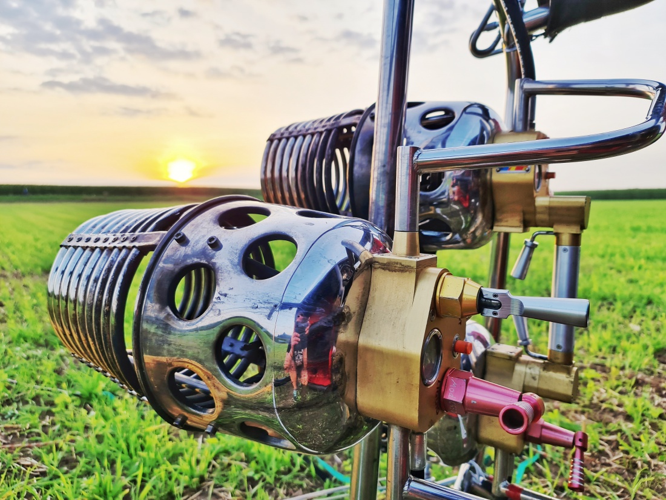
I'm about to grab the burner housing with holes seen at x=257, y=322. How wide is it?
About 24.6 cm
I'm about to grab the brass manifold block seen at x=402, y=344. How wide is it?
About 9.9 cm
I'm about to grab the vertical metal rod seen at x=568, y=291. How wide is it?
About 3.6 cm
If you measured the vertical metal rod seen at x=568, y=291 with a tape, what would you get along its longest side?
About 17.3 cm
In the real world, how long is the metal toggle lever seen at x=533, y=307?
About 10.3 cm
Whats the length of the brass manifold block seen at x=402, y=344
About 15.7 cm
